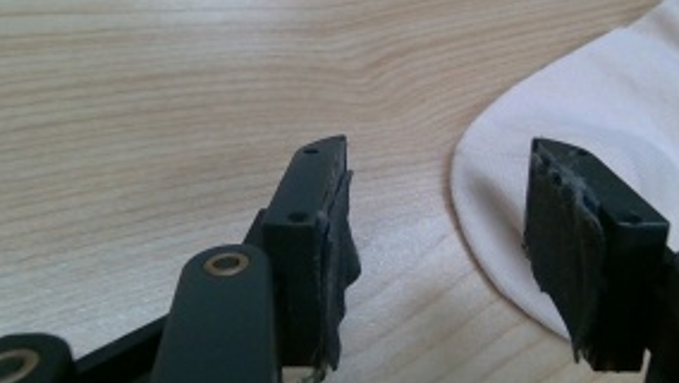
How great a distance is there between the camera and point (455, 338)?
11.7 centimetres

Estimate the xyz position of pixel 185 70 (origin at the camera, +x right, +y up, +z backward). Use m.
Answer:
(-0.039, 0.031, -0.136)

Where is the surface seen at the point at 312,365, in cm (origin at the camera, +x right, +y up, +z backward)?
(-0.4, -2.6, -7.8)

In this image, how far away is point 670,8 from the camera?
188 millimetres

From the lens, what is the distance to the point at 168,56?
13.7 centimetres

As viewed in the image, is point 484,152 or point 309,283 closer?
point 309,283

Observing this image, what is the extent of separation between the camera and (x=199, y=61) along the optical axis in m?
0.14

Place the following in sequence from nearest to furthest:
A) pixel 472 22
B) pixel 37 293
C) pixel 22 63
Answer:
pixel 37 293, pixel 22 63, pixel 472 22

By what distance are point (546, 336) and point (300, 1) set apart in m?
0.11

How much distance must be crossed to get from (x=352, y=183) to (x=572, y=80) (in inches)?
3.33

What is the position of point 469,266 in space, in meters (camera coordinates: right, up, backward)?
(0.032, -0.018, -0.126)

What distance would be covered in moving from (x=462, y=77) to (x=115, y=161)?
97 mm

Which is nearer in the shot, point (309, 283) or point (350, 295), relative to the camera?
point (309, 283)

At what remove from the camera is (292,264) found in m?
0.07

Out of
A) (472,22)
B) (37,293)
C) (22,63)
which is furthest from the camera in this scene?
(472,22)

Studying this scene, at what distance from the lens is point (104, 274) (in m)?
0.11

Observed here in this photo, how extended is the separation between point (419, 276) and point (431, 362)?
19mm

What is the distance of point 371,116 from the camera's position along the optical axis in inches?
5.52

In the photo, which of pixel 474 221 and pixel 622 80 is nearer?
pixel 474 221

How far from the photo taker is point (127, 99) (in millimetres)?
129

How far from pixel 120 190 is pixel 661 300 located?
0.348 ft

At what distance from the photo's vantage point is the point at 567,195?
0.263 feet

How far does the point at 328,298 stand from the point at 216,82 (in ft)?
0.25
